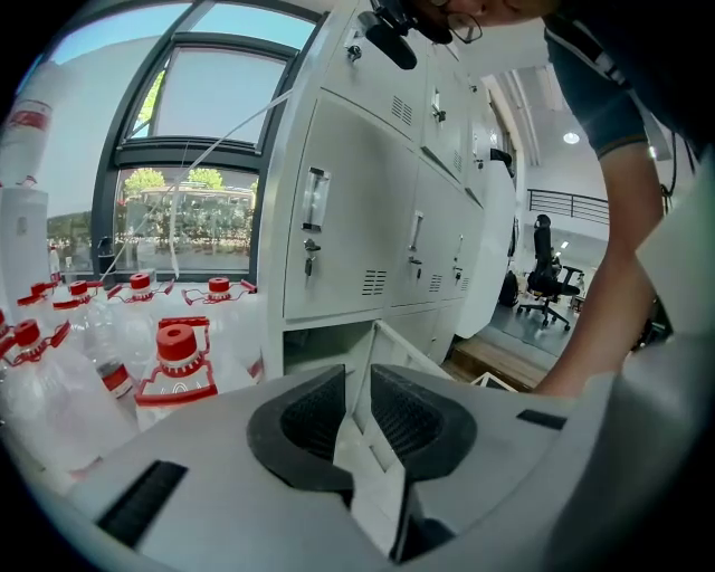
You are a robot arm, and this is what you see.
Weighing the spot at pixel (446, 355) against the spot at pixel (314, 156) for camera distance, the nearer is the spot at pixel (314, 156).
Going straight from the spot at pixel (325, 321) to the spot at pixel (313, 229) covers twenty centimetres.
Seen from the camera, the spot at pixel (491, 277) lies at a depth of eighty-three centimetres.
In the depth comparison of the spot at pixel (325, 321) and the spot at pixel (423, 298), the closer one is the spot at pixel (325, 321).
Along the camera's viewing axis, the spot at pixel (397, 148) is thirty-four centimetres out.
From the viewpoint of this photo, the spot at pixel (313, 229) is twenty-nine centimetres away.
The spot at pixel (397, 148) and the spot at pixel (446, 355) are one hundred seven centimetres apart.
